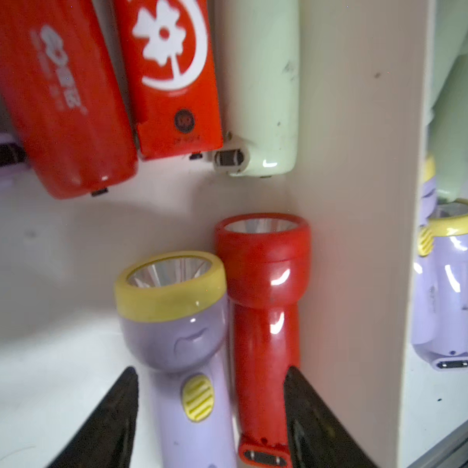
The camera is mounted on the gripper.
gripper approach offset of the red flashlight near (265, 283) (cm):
2.7
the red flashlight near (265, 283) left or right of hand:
right
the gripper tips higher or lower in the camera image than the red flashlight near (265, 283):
lower
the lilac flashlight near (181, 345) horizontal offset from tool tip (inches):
left by 0.4
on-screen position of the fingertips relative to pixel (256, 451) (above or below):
above
